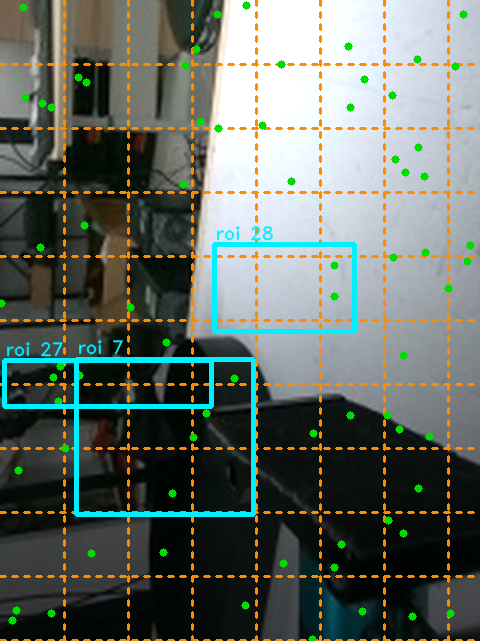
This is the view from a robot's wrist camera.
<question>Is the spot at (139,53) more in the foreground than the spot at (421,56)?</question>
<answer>no</answer>
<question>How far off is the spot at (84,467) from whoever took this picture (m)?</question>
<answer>3.28m</answer>
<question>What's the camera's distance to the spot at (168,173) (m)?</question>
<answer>2.87m</answer>
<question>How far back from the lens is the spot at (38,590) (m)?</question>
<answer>2.44m</answer>
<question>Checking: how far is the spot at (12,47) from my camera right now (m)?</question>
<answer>2.79m</answer>
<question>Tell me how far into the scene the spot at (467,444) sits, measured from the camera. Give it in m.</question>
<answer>0.25m</answer>
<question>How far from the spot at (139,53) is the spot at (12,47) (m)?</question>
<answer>1.28m</answer>
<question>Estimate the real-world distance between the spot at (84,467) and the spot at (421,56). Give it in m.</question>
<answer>3.26m</answer>
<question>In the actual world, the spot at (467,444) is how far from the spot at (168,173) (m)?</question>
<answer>2.76m</answer>
